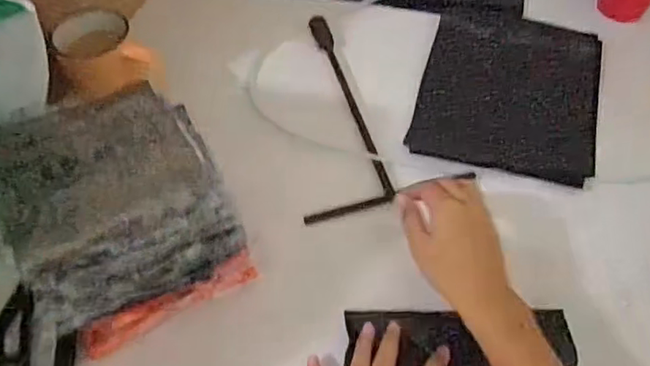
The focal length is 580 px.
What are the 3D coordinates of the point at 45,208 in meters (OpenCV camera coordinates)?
(-0.180, 0.015, 0.394)

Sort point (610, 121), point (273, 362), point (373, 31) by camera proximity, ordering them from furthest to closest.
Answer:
point (373, 31), point (610, 121), point (273, 362)

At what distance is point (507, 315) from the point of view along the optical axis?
405 mm

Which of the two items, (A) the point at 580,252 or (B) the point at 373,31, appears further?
(B) the point at 373,31

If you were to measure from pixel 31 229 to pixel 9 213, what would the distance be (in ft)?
0.08

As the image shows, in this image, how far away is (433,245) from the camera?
456mm

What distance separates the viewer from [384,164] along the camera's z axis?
60.5cm

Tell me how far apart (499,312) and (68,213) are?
29.8 cm

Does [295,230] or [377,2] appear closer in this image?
[295,230]

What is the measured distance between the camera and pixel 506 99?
64.0 cm

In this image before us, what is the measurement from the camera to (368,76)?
0.69 metres

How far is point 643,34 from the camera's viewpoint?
2.318 feet

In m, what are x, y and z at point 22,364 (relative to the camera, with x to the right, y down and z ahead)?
(-0.240, 0.143, 0.497)

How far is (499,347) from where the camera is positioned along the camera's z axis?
1.322ft

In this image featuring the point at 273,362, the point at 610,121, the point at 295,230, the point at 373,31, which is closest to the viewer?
the point at 273,362

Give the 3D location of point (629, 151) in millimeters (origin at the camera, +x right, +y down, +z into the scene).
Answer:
(343, -36, 625)

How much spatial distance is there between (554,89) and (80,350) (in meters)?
0.54

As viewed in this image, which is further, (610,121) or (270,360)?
(610,121)

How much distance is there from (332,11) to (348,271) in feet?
1.26

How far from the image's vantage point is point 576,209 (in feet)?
1.87

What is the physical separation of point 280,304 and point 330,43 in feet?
1.13

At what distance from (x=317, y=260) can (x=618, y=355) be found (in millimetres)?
273

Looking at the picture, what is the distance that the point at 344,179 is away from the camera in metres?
0.59
